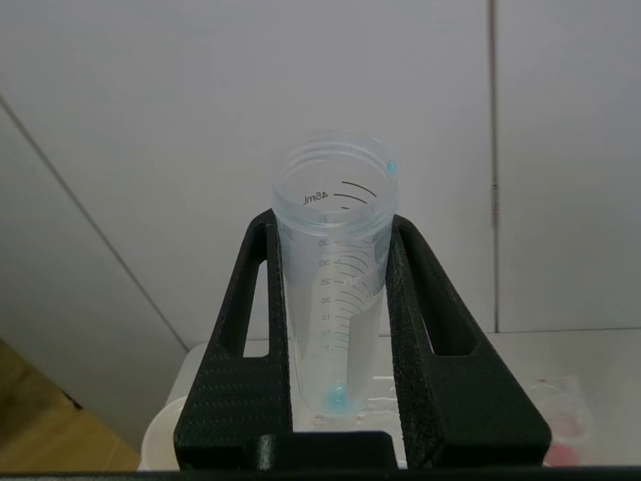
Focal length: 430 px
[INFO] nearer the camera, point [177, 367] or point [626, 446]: point [626, 446]
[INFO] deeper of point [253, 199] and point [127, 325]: point [127, 325]
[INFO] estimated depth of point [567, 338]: 0.477 metres
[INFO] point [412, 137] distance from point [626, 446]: 0.330 metres
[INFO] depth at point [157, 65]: 0.330 metres
